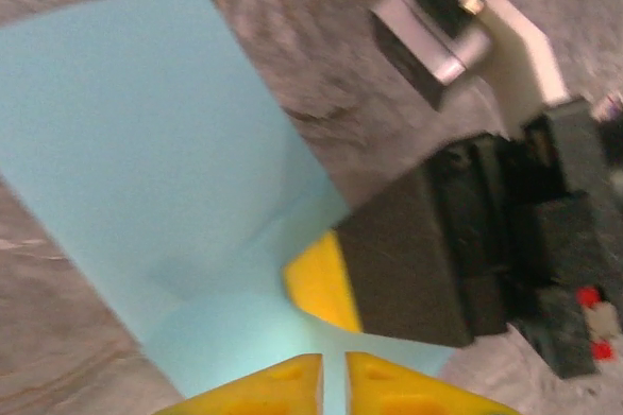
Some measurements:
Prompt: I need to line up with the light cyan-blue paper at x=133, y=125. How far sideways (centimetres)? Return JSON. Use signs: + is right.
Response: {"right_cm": -7.0}

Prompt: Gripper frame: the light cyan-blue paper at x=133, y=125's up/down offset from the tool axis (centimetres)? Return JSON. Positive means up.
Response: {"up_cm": 3.8}

